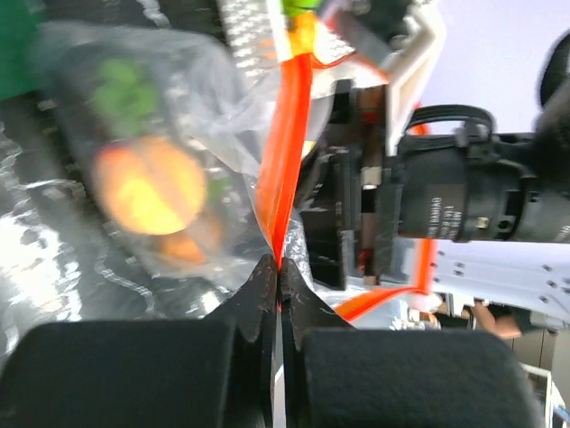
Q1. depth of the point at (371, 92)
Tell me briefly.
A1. Roughly 6.7in.

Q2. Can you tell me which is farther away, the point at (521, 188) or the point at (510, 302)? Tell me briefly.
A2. The point at (510, 302), I'd say.

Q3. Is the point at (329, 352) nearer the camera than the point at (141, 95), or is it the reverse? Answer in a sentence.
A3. That would be the point at (329, 352).

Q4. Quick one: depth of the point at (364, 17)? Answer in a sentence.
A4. I'd estimate 5.2in.

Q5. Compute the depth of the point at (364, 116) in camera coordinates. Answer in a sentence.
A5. That's 6.8in.

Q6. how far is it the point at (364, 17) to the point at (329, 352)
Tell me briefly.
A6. Best guess: 5.3in.

